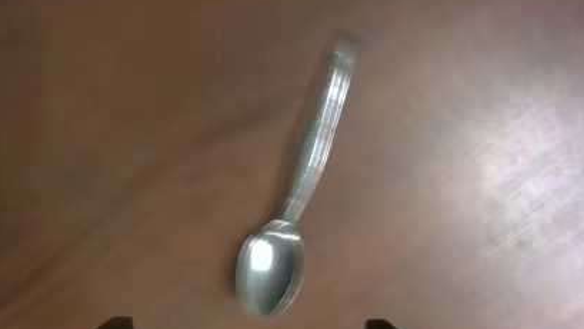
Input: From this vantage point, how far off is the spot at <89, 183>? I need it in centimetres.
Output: 20.3 centimetres
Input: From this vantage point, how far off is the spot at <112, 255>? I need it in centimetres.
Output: 21.4 centimetres
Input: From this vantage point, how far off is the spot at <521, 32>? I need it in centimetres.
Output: 21.7 centimetres
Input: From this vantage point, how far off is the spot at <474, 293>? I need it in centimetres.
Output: 25.2 centimetres
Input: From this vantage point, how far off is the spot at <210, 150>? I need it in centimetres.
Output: 20.8 centimetres
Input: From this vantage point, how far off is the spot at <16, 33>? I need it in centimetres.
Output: 18.1 centimetres
